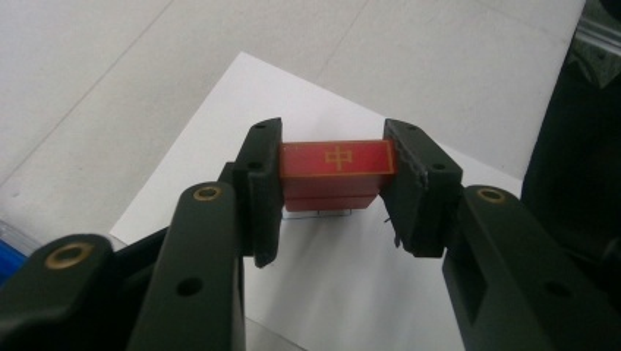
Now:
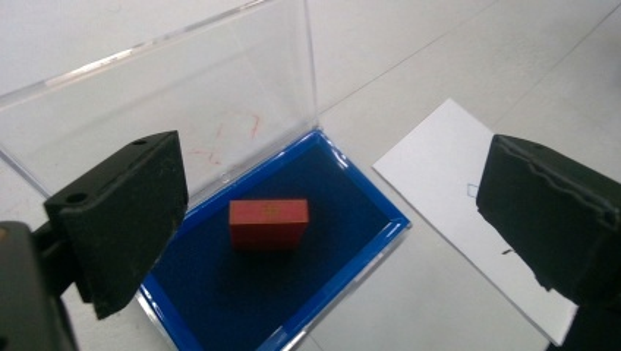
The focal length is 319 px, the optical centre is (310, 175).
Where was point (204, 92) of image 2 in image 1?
out of view
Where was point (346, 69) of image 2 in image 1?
[59, 68]
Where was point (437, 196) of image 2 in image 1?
hidden
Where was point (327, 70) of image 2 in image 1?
[25, 83]
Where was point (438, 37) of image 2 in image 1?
out of view
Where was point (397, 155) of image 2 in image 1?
[153, 195]
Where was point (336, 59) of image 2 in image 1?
[39, 56]
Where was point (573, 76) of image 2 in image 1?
out of view
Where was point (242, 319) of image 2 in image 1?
out of view
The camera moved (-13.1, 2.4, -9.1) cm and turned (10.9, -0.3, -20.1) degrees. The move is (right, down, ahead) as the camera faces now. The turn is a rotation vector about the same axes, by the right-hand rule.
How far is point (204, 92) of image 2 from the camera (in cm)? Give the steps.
Same point in image 1: out of view, so can't triangulate
Depth ≈ 22.3 cm
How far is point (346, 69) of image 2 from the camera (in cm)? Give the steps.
Same point in image 1: (59, 68)
Lens distortion: small
With the camera's turn undone = (59, 68) rotated by (-10.9, 0.3, 20.1) degrees = (116, 59)
Shift in x = 116 - 346 = -230 px
Pixels from centre = 116 - 310 = -194 px
Depth = (focal length · move right - pixels from centre · move ahead) / shift = (319 · (-13.1) - (-194) · (-9.1)) / (-230) = (-4178.9 - 1765.4) / (-230) = -5944.3 / (-230) = 25.8 cm
